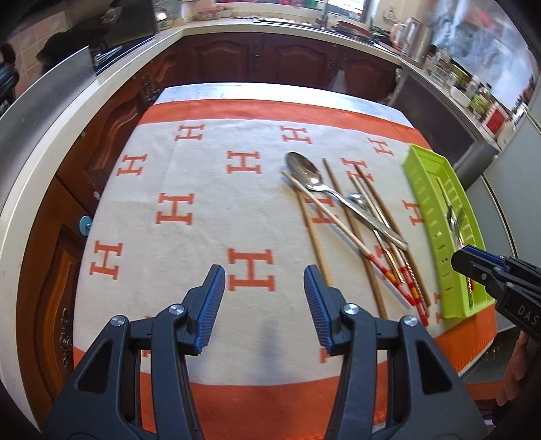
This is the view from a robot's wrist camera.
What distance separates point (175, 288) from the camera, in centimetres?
18.5 centimetres
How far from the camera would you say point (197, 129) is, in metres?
0.313 metres
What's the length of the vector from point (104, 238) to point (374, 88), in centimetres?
125.4 centimetres
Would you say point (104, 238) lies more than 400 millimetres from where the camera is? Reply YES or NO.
NO
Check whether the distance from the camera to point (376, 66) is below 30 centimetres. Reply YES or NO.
NO
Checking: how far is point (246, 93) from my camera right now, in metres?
0.399 metres
